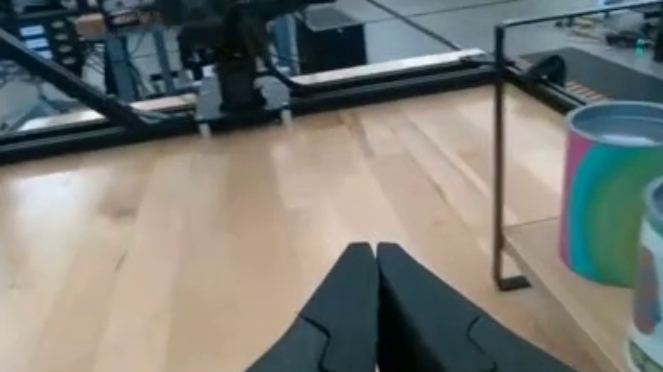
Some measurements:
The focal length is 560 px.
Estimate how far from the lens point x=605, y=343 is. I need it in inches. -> 10.6in
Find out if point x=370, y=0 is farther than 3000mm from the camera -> yep
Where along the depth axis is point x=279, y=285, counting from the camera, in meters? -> 0.417m
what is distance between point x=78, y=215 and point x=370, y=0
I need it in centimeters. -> 501.3cm
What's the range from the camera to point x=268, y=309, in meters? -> 0.393m
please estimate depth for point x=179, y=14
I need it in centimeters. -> 54.1cm
